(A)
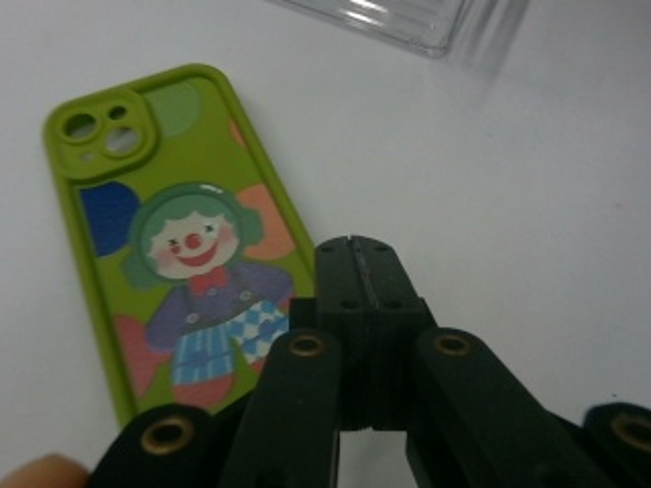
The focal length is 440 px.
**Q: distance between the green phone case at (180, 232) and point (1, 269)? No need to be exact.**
69 mm

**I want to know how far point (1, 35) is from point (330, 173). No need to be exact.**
175 mm

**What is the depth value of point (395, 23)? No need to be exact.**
220 mm

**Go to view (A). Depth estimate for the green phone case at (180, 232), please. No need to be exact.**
154 mm

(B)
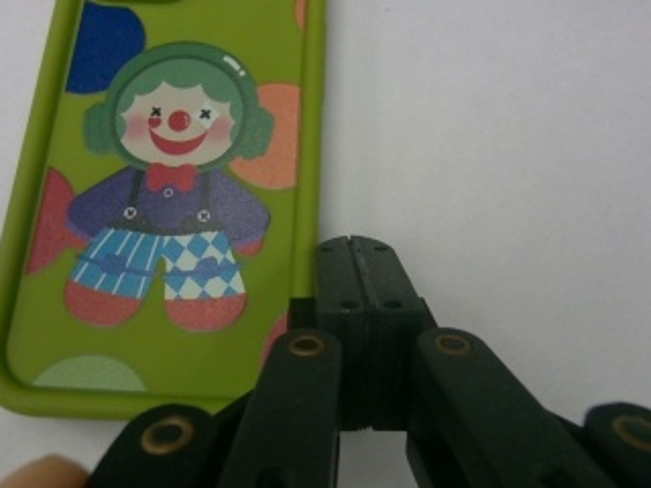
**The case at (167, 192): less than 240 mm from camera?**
yes

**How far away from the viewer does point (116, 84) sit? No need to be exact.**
123 mm

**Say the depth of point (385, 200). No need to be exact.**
126 mm

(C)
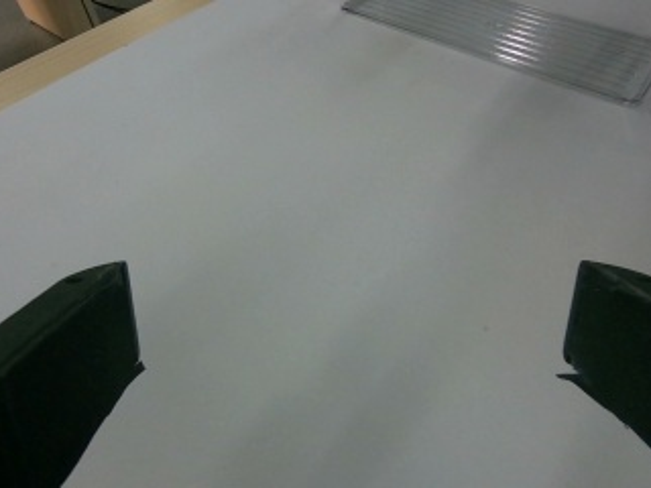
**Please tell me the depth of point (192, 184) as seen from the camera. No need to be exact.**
270 mm

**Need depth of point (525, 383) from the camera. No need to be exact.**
194 mm

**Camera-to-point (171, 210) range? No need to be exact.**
256 mm

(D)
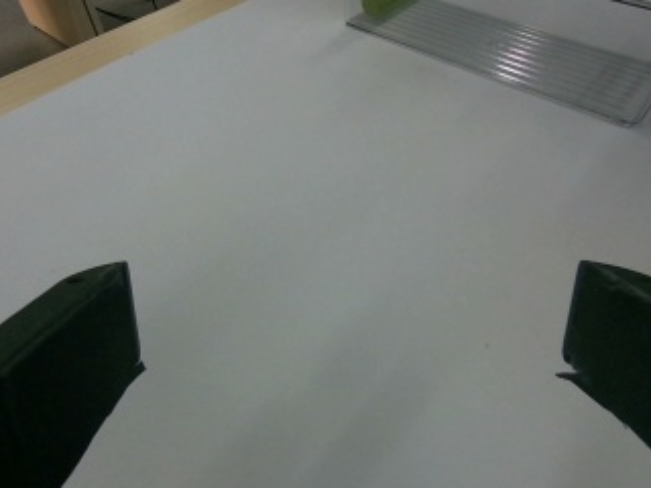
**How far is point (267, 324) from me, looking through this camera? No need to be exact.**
214 mm

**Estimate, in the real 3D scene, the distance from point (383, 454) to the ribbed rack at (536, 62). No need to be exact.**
335 mm

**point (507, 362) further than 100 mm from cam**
yes

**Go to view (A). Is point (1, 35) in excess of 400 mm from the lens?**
no

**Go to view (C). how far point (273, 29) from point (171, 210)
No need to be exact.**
214 mm

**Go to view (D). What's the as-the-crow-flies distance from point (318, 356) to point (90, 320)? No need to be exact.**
141 mm

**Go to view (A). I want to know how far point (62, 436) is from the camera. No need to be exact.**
136 mm

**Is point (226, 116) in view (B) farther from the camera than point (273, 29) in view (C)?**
no

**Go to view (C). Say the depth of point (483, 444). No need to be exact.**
178 mm

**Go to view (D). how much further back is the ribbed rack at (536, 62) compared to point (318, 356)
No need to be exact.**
160 mm

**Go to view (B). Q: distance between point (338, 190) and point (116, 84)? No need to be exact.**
69 mm

